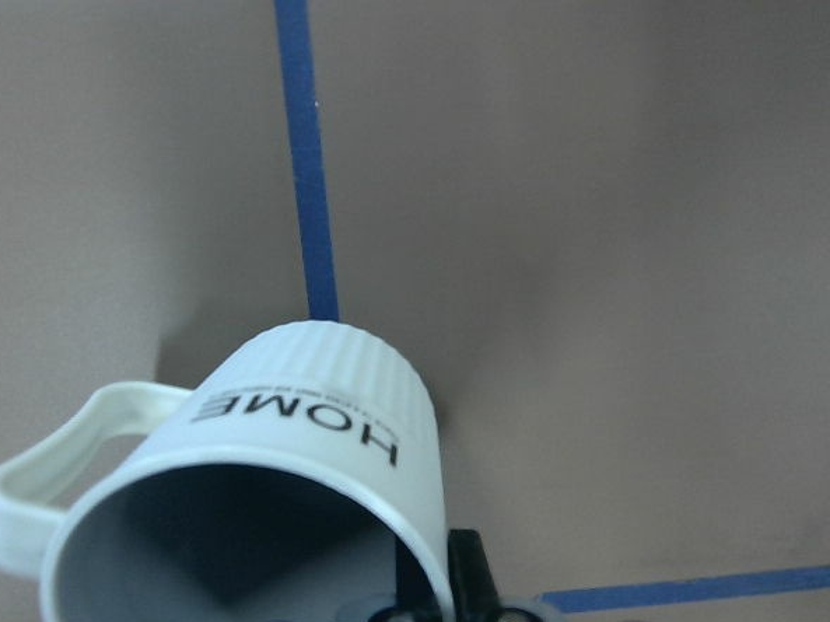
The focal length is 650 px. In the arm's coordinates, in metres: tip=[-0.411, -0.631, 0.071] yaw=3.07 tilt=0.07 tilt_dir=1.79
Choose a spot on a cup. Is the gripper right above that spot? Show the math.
Cup: at (277, 496)
Where the gripper would land: (417, 462)
Offset right in the image ~ -0.050 m
Offset up in the image ~ -0.007 m
Image right, in the arm's axes = (cos(yaw), sin(yaw)) = (cos(3.07), sin(3.07)) = (-0.997, 0.072)
Image up, in the arm's axes = (-sin(yaw), cos(yaw)) = (-0.072, -0.997)
Move = offset right * image right + offset up * image up = -0.050 * (-0.997, 0.072) + (-0.007) * (-0.072, -0.997) = (0.050, 0.003) m
Goal = tip + move = (-0.411, -0.631) + (0.050, 0.003) = (-0.361, -0.628) m
Length of the move = sqrt(0.050**2 + 0.003**2) = 0.050 m
Lined up (within 0.02 m)? 0.050 >= 0.02, so no
